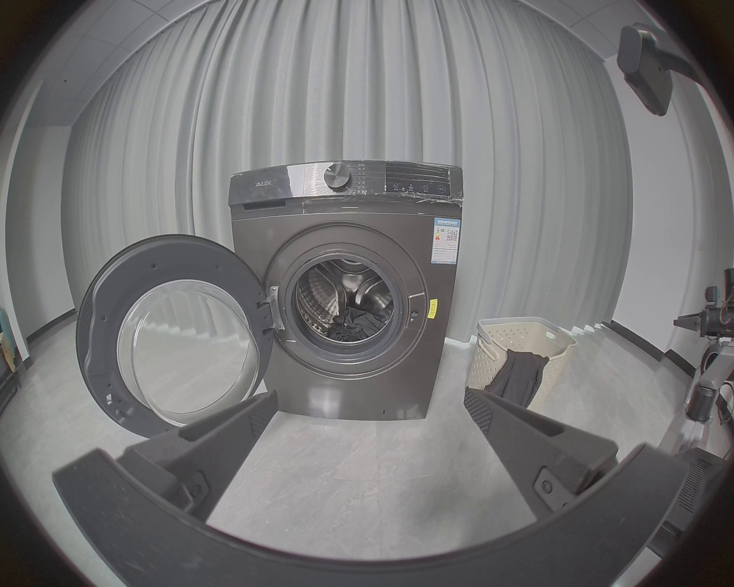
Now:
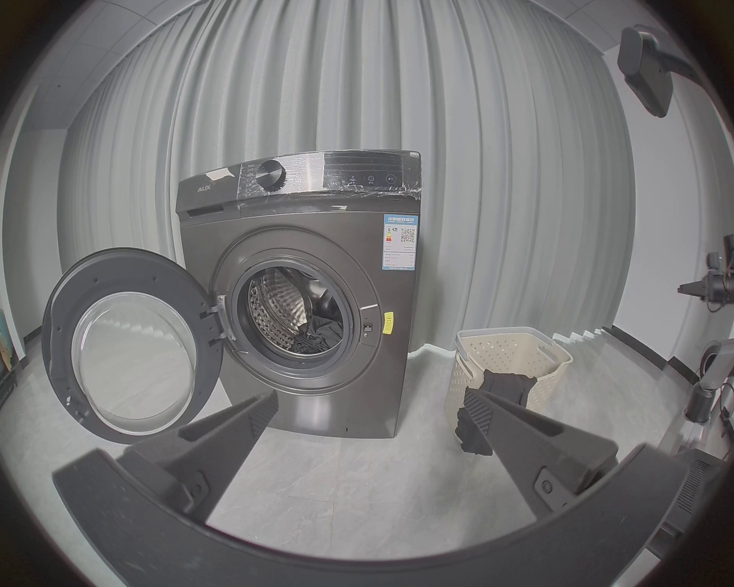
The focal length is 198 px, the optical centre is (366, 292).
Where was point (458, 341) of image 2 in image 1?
[480, 328]
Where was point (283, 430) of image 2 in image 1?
[319, 417]
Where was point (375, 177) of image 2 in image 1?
[429, 186]
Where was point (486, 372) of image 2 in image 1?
[509, 351]
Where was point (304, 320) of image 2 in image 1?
[337, 313]
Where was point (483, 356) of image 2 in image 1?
[499, 343]
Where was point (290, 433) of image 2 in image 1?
[326, 420]
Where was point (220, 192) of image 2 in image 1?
[283, 188]
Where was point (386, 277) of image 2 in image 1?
[433, 269]
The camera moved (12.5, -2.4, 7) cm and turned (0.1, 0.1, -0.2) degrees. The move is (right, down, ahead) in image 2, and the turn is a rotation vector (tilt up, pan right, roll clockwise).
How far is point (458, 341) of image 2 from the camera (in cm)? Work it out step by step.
Match in image 1: (480, 328)
Lens distortion: too large to triangulate
Depth by eye ~ 61.1 cm
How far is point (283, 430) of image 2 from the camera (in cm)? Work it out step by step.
Match in image 1: (319, 417)
Lens distortion: too large to triangulate
Depth by eye ~ 61.2 cm
